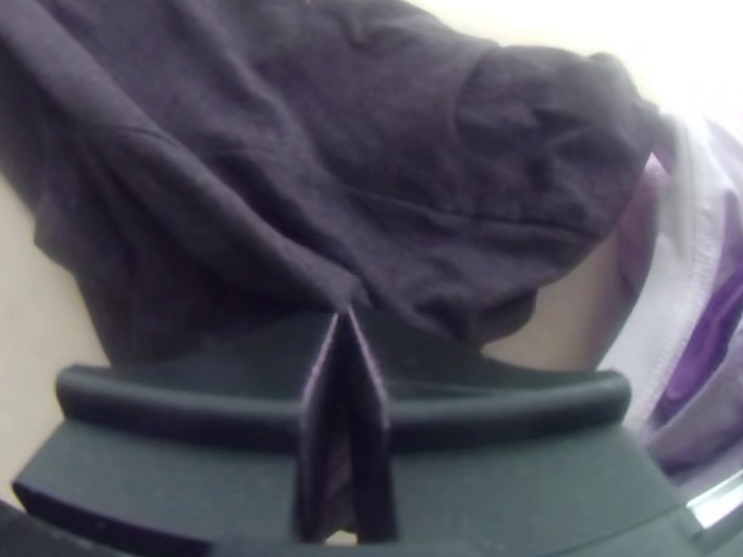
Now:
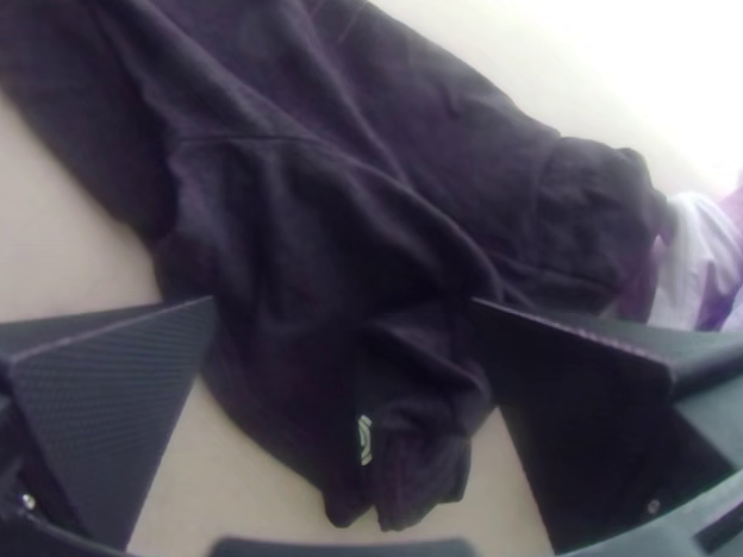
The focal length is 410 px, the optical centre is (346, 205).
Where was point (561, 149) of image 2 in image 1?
[492, 61]
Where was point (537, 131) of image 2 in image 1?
[458, 44]
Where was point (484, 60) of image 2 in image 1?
out of view
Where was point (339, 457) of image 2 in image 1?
hidden
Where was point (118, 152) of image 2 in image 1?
[38, 155]
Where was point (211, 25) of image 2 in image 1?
[114, 14]
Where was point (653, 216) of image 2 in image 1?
[638, 131]
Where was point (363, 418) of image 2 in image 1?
hidden
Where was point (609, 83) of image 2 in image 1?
out of view
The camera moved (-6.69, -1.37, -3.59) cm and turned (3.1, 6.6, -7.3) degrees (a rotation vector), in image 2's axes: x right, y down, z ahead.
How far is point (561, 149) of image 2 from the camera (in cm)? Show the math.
Match in image 1: (492, 61)
Lens distortion: too large to triangulate
Depth: about 19.6 cm
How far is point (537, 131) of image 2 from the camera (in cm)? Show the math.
Match in image 1: (458, 44)
Lens distortion: too large to triangulate
Depth: about 20.2 cm
